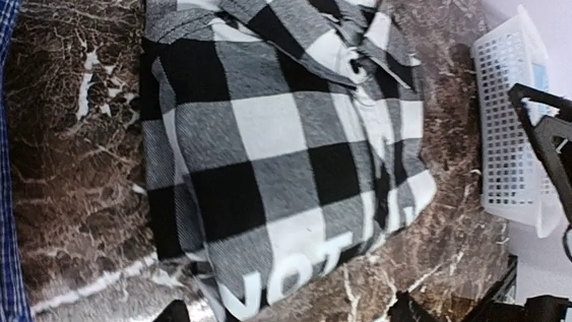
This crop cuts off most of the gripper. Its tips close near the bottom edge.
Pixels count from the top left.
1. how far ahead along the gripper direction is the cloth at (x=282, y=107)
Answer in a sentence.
The gripper's remaining advance to be level with the cloth at (x=282, y=107) is 5.0 in.
